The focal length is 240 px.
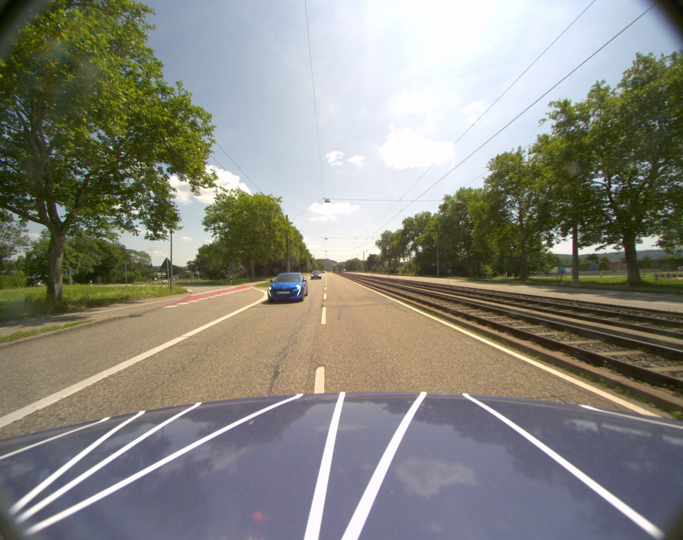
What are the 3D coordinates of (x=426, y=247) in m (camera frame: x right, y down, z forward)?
(21.66, -6.52, 62.04)

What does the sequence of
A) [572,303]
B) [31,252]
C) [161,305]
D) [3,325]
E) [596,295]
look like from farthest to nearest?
[31,252]
[596,295]
[161,305]
[572,303]
[3,325]

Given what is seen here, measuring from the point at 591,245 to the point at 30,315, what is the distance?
34.2 metres

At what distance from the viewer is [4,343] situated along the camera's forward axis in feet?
18.6

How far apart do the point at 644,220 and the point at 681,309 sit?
13.1m

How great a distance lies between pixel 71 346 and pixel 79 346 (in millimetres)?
255

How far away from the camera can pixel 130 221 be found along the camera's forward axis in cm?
1470

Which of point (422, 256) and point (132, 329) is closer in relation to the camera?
point (132, 329)

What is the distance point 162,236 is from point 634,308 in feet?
81.5

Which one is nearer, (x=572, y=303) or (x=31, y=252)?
(x=572, y=303)

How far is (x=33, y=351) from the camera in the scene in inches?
218

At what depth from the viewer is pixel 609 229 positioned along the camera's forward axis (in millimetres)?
17944

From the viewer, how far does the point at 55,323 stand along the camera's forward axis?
8.32 metres

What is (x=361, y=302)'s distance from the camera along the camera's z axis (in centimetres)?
1261

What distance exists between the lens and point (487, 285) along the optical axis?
25.4 m

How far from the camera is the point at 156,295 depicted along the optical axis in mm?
16972

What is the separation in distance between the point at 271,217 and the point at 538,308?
1199 inches

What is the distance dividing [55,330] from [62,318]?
3852 millimetres

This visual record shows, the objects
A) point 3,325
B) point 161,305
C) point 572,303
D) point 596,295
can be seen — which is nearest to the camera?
point 3,325

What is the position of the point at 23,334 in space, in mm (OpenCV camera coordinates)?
(-8987, 1741, 6749)

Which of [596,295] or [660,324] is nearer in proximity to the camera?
[660,324]

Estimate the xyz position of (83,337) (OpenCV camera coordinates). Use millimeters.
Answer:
(-7283, 1807, 6728)

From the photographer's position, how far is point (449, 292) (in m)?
17.5
